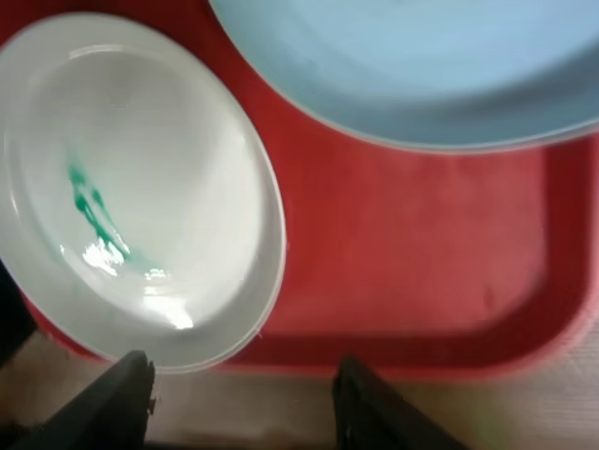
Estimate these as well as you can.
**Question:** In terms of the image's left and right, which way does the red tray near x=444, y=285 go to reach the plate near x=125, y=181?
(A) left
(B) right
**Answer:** A

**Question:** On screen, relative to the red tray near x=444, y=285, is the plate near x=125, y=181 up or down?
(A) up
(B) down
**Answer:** A

